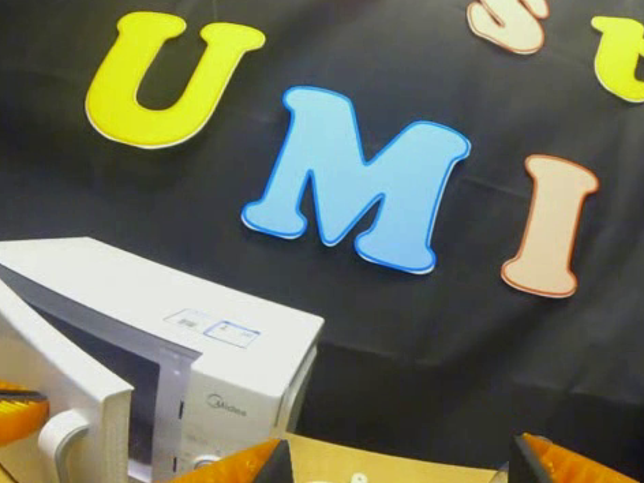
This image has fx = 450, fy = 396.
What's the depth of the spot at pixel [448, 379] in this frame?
about 70.7 centimetres
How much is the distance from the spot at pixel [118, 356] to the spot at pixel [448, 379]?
about 56.8 centimetres
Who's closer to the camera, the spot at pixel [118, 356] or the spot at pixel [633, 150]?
the spot at pixel [118, 356]
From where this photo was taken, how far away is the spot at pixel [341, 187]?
about 72.0 centimetres
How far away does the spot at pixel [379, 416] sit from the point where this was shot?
about 71.2 centimetres
